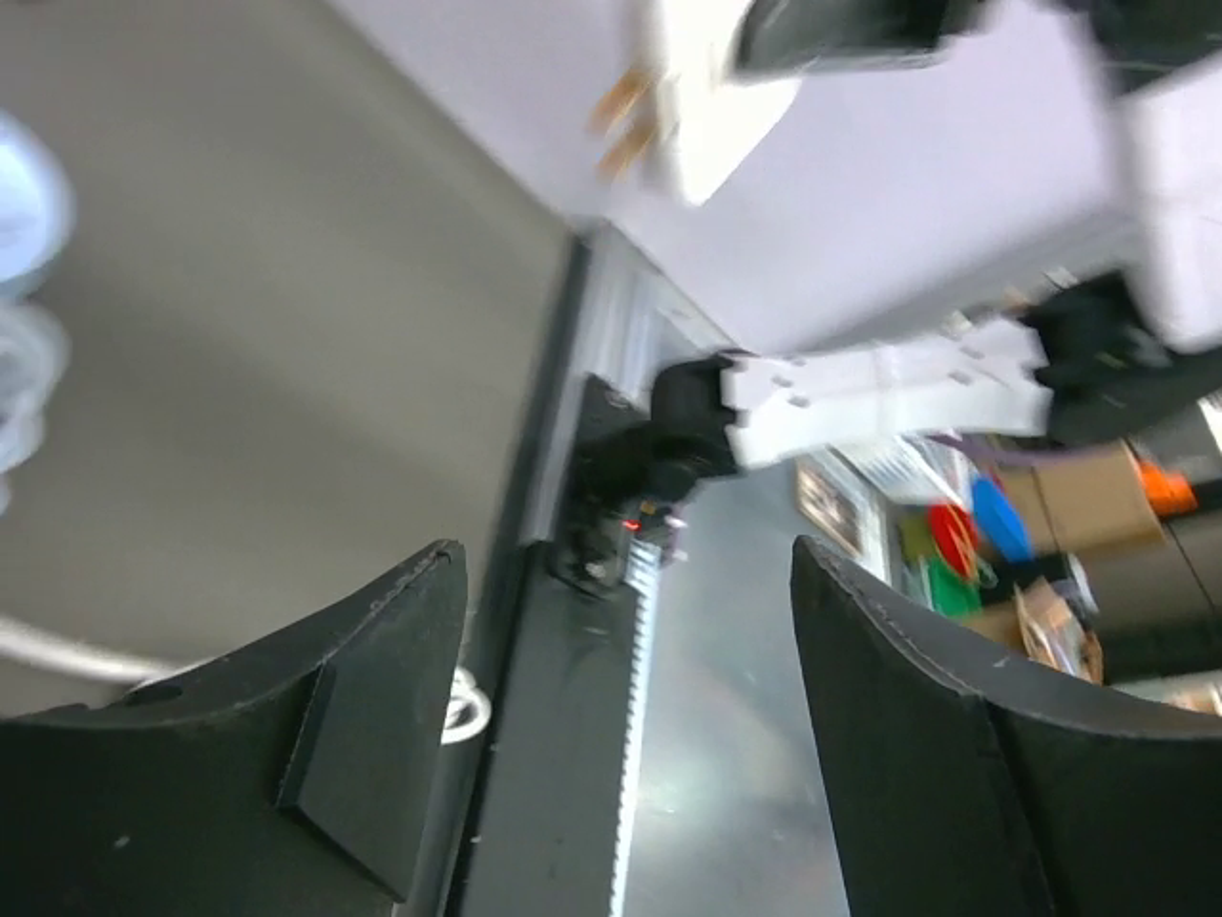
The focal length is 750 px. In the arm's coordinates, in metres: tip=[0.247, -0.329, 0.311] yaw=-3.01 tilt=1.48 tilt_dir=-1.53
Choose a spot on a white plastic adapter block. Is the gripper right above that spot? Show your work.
White plastic adapter block: pixel (697, 119)
Going straight down, the gripper lands at: (152, 752)
Gap right in the image ≈ -0.013 m (as if seen from straight overhead; perspective puts the point's pixel right of the landing spot)
Gap up in the image ≈ 0.092 m
Image right, in the arm's axes = (cos(yaw), sin(yaw)) = (cos(-3.01), sin(-3.01)) = (-0.991, -0.131)
Image up, in the arm's axes = (-sin(yaw), cos(yaw)) = (0.131, -0.991)
Move = gap right × image right + gap up × image up = -0.013 × (-0.991, -0.131) + 0.092 × (0.131, -0.991) = (0.025, -0.089) m
New position = tip + move = (0.247, -0.329) + (0.025, -0.089) = (0.272, -0.418) m
Distance to move = √(0.025² + (-0.089)²) = 0.092 m
Lined up (within 0.02 m)? 0.092 ≥ 0.02, so no
